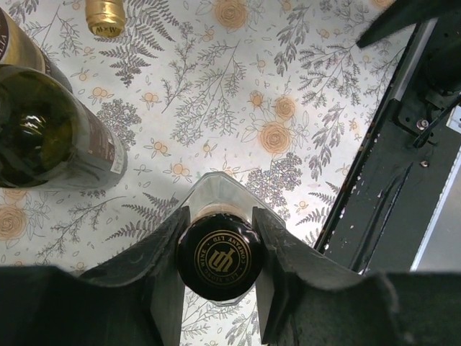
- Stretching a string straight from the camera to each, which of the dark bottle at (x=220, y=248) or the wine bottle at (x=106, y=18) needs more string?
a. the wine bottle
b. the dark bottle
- a
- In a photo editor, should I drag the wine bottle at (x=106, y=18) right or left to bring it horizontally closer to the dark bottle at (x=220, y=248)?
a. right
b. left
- a
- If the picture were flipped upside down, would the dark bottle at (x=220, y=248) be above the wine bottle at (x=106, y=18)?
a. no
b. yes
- b
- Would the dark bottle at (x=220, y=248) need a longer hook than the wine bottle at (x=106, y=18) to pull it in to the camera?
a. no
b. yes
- a
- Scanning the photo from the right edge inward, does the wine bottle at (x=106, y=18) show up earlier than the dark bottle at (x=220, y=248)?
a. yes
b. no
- b
